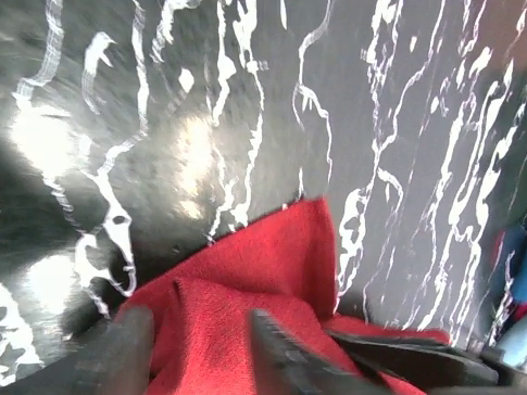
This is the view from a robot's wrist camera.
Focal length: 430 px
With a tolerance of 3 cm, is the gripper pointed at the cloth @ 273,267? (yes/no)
No

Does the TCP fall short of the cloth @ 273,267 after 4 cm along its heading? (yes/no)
Yes

